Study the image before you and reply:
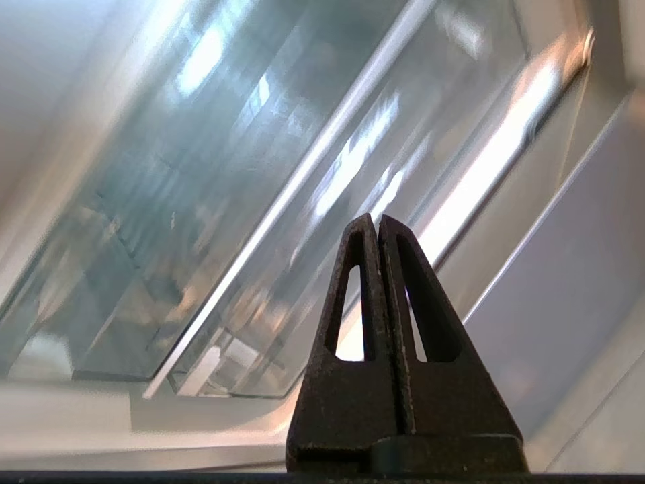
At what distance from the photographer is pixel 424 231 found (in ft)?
1.484

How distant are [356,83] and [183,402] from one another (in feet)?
1.003

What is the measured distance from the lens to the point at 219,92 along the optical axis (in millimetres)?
289

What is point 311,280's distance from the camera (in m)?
0.407

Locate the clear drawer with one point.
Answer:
(191,222)

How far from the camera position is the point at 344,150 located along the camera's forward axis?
365mm

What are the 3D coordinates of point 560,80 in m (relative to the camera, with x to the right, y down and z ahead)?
(0.250, -0.170, 0.443)

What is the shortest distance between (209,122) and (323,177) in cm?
10.7

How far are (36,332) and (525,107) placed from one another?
475 millimetres

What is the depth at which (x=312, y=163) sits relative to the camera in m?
0.352

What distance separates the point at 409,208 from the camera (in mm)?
440

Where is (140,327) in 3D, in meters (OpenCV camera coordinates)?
(-0.137, 0.064, 0.333)

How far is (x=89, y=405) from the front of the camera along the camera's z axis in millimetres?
326

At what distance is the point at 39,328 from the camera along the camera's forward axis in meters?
0.289
